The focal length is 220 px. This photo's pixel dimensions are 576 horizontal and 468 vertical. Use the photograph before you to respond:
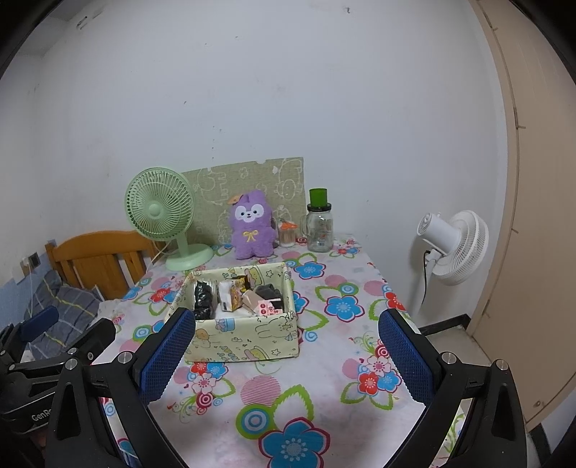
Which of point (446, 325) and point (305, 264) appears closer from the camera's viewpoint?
point (305, 264)

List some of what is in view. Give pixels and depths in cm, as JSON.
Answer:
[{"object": "box", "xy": [245, 338], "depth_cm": 29.4}, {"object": "white floor fan", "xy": [454, 248], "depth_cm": 60.7}]

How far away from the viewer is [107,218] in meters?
0.73

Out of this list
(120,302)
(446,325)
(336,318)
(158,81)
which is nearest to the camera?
(336,318)

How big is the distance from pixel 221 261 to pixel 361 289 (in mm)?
424

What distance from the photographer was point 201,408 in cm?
23.7

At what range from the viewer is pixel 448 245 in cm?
61.5

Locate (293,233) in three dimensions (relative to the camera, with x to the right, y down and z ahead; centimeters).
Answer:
(2.4, -4.3, 71.1)

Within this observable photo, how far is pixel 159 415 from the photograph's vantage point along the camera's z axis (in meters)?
0.21

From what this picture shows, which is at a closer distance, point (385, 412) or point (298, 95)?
point (385, 412)

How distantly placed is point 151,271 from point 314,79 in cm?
84.1

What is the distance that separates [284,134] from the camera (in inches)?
25.94

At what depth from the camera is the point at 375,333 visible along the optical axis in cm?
34.9

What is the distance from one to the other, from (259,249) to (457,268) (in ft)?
2.12

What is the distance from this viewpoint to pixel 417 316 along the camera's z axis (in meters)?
1.02

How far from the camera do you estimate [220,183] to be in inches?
28.22

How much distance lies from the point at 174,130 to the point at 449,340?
175.5cm

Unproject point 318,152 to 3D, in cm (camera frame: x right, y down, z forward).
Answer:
(10.8, -31.4, 68.5)
